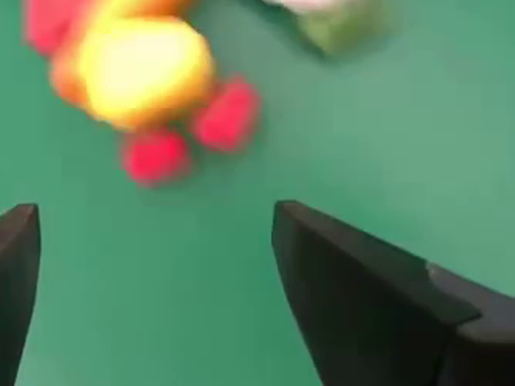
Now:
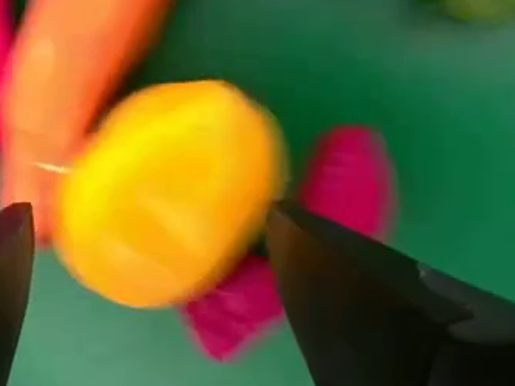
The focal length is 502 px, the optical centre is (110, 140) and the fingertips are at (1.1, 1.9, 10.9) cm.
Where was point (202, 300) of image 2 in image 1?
[135, 135]
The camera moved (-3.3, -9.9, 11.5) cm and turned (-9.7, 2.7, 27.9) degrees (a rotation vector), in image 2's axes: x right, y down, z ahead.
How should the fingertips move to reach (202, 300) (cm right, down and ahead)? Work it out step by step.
Match in image 1: (135, 135)
Lens distortion: small
With the camera's turn undone = (135, 135) rotated by (9.7, -2.7, -27.9) degrees = (87, 47)
Shift in y = 47 - 300 = -253 px
Pixels from centre = 47 - 140 = -93 px
Depth = (focal length * move down - pixels from centre * move ahead) / shift = (502 * (-9.9) - (-93) * 11.5) / (-253) = (-4969.8 - (-1069.5)) / (-253) = -3900.3 / (-253) = 15.4 cm
Right of the camera = (x - centre x) * depth / focal length = (202 - 110) * 15.4 / 502 = 2.8 cm
Down from the camera = (y - centre y) * depth / focal length = (300 - 140) * 15.4 / 502 = 4.9 cm
Offset = (right, down, depth) - fingertips = (2.8, 4.9, 15.4) - (1.1, 1.9, 10.9) = (1.7, 3.0, 4.5) cm
Between the fingers? no
